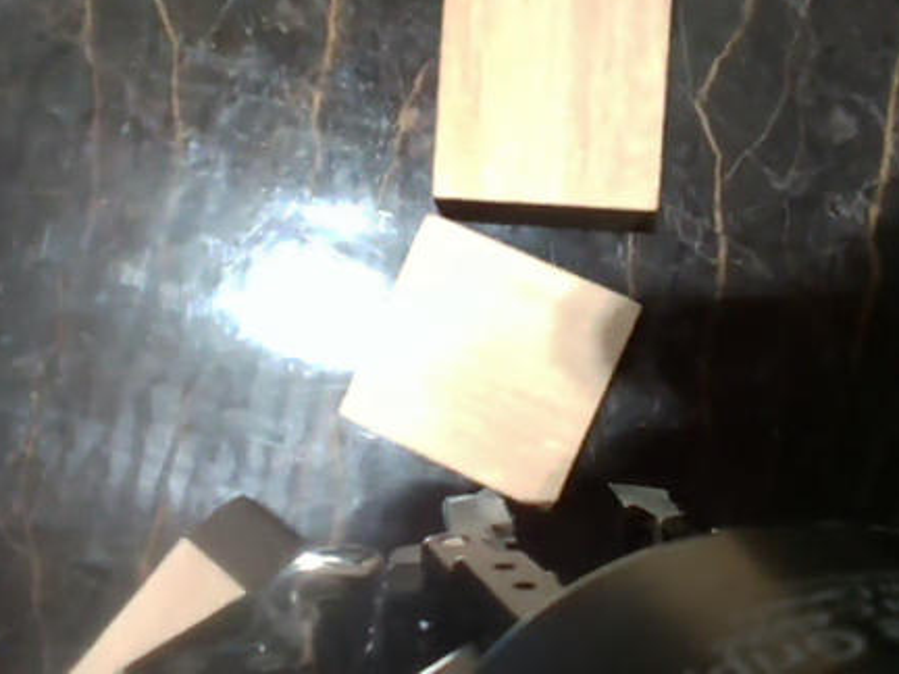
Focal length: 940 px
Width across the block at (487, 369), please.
Close to 49 millimeters.
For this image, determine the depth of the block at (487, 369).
About 200 millimeters from the camera.
